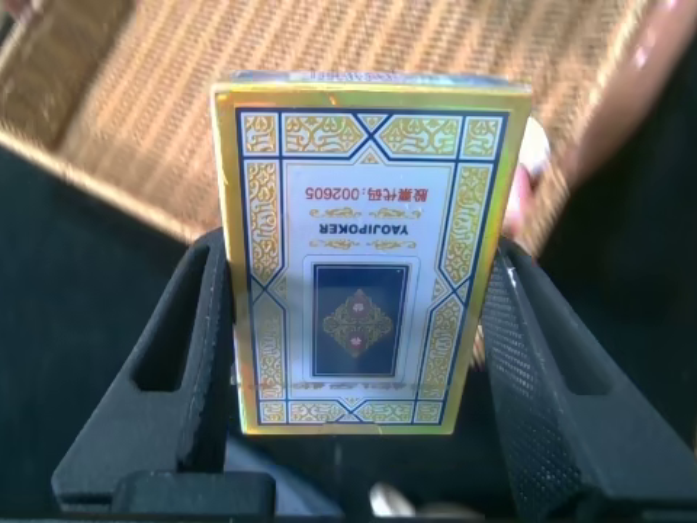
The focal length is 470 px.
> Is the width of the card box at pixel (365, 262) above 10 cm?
Nope
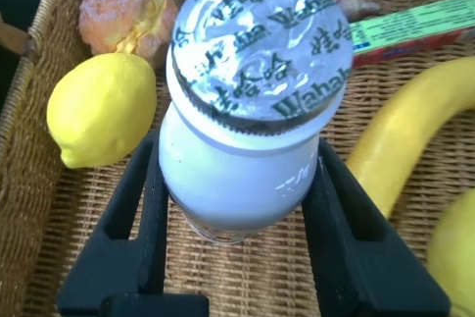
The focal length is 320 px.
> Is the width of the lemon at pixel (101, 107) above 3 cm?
Yep
